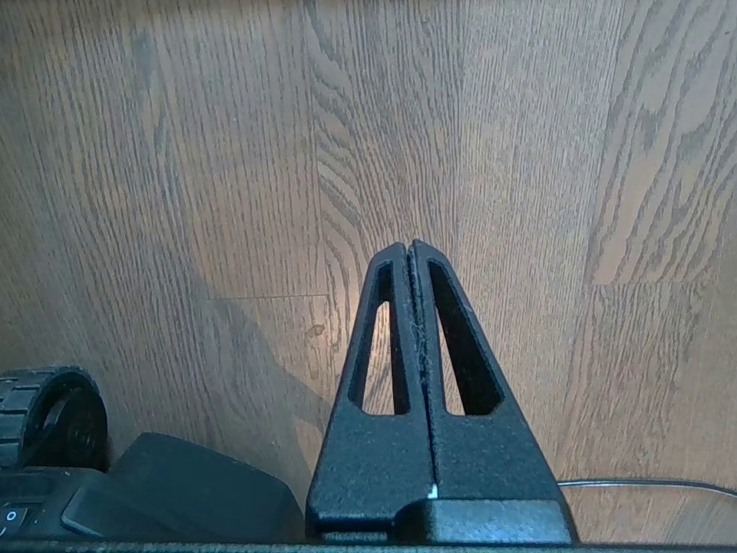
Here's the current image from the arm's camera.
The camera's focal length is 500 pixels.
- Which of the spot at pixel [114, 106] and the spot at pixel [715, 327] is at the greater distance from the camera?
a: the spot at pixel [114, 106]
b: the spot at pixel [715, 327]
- b
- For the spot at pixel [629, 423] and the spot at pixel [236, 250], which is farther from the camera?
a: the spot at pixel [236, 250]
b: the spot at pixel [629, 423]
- b
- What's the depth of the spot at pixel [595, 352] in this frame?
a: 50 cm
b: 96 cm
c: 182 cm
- a
